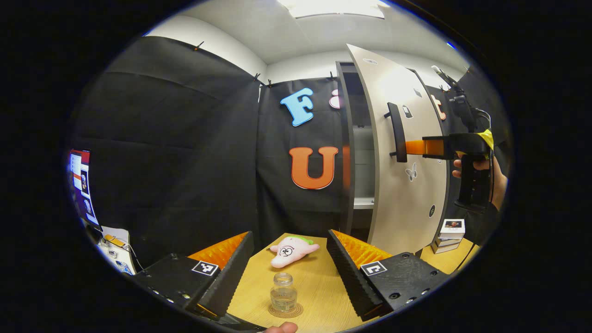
How far off is the pink plush star located at 292,249 from whoever took this picture (mm)?
512
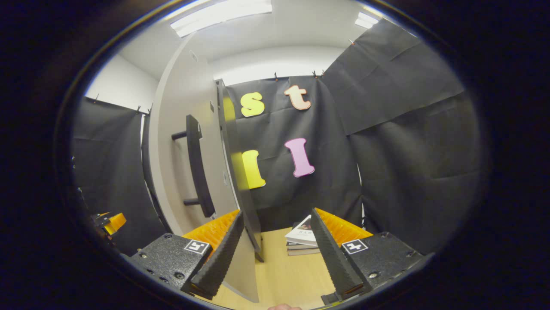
How far off is the surface at 180,123 from whoever took this picture (mm)?
161
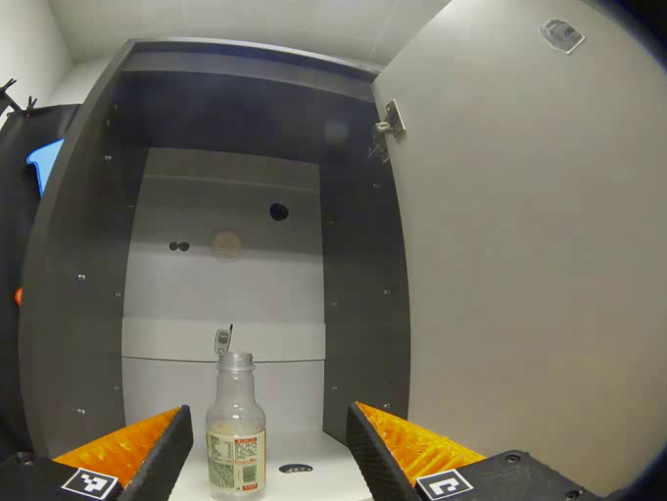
How far off is the cabinet located at 71,307 from whoever took this picture (mm)?
218
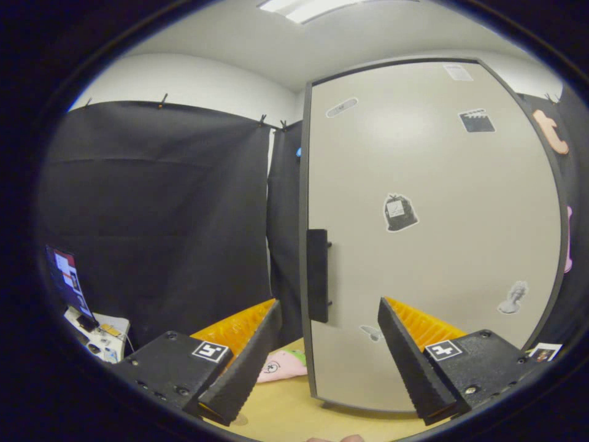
How far off is the surface at 460,322 from whoever took this picture (mm)?
140
